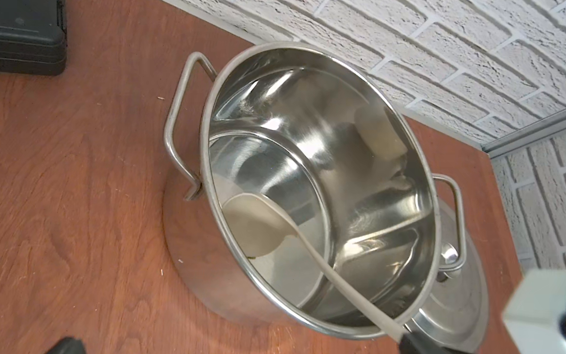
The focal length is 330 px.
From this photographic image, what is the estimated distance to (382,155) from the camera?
16.11 inches

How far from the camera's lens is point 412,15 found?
1.793 ft

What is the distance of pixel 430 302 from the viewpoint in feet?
1.787

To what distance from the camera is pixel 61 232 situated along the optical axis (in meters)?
0.314

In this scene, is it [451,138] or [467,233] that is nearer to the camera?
[467,233]

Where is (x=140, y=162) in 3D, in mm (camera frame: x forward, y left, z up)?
(378, 172, 16)

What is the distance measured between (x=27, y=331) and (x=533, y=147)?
95.5 cm

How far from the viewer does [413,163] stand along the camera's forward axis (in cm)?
38.6

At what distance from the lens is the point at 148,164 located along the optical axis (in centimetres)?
38.3

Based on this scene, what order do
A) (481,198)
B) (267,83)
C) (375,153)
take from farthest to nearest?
(481,198)
(375,153)
(267,83)

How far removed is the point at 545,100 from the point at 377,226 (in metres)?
0.545

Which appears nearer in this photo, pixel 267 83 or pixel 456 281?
pixel 267 83

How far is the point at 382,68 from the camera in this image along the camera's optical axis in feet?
2.104

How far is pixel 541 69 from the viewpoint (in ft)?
2.120

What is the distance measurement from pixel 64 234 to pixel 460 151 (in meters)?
0.762

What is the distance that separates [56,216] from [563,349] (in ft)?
1.240

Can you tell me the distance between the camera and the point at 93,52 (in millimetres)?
389

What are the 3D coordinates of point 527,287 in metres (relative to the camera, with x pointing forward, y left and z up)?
(0.154, -0.101, -0.043)

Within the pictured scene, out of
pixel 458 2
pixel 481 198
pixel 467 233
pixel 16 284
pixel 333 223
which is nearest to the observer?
pixel 16 284

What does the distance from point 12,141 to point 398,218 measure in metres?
0.426

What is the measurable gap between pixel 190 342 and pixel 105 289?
10.3 cm

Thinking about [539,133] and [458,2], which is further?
[539,133]

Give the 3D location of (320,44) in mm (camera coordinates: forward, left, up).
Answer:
(591, -63, 223)
